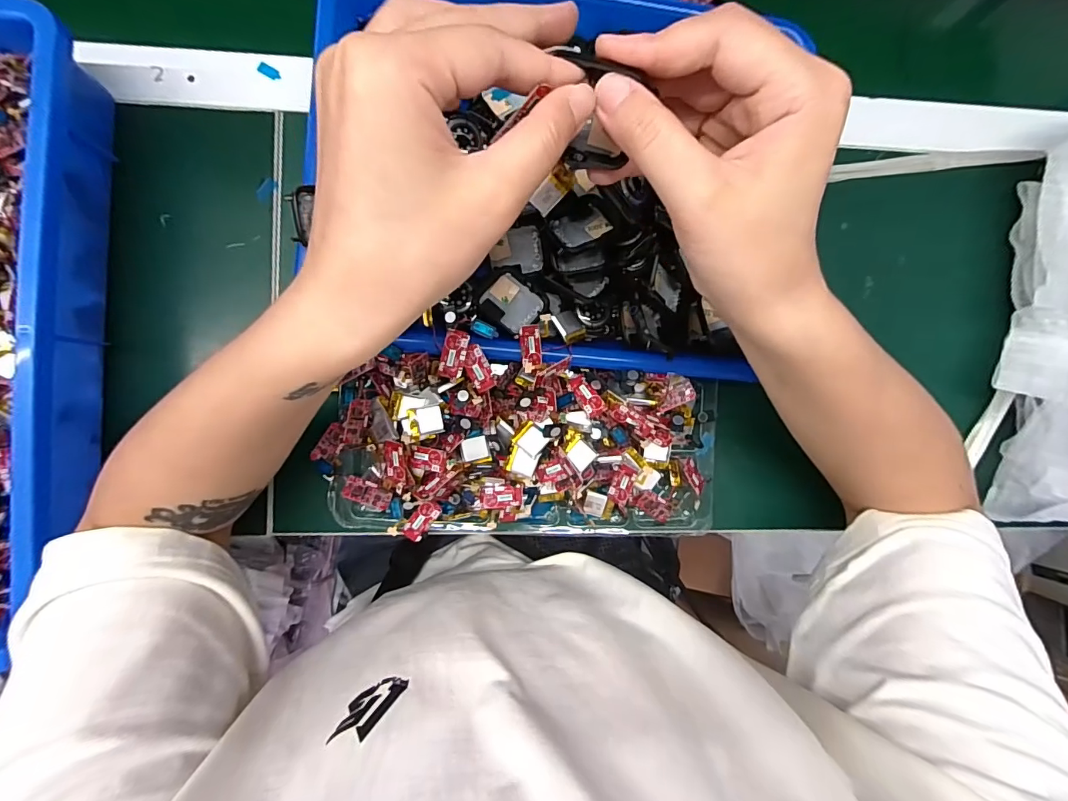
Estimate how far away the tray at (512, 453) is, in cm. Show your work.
Edge pixels: (314, 445), (713, 435)
Physical span ≈ 26.6 cm
Apparent span = √((713 - 314)² + (445 - 435)²) = 399 px
Focal length ≈ 460 px
Distance = focal length × physical span / apparent span = 460 × 26.6 / 399 = 30.7 cm
